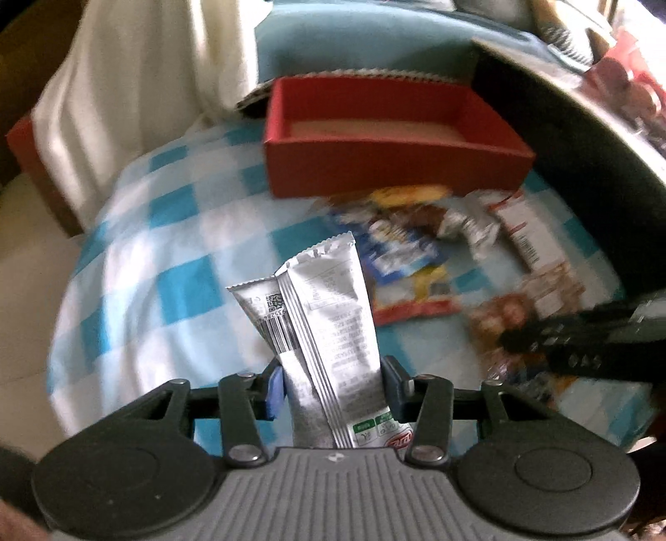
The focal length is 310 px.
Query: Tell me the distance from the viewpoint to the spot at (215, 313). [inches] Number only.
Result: 9.0
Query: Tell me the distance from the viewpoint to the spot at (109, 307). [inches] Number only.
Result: 8.7
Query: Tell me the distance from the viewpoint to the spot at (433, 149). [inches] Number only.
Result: 10.2
